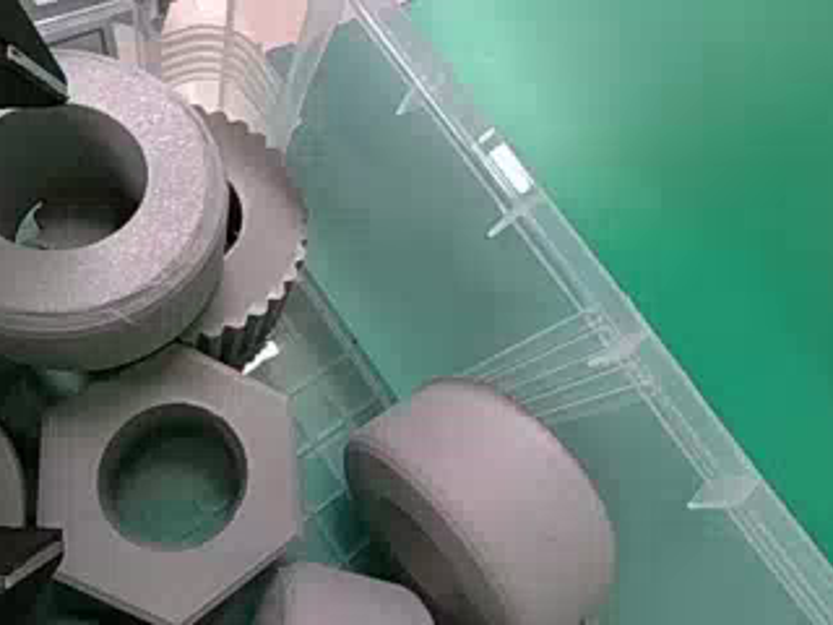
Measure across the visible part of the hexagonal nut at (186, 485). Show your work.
Physical span ~ 8.5 cm
Edge pixels: (40, 485), (298, 485)
Span in pixels = 298 - 40 = 258 px
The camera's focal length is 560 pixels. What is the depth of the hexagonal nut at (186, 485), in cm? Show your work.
Distance from the camera = focal length * physical span / span in pixels = 560 * 8.5 / 258 = 18.4 cm
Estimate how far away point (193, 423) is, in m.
0.23
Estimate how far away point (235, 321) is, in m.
0.21
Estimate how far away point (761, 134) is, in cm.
42.3
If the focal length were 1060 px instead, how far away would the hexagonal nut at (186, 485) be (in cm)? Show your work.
Distance from the camera = focal length * physical span / span in pixels = 1060 * 8.5 / 258 = 34.9 cm
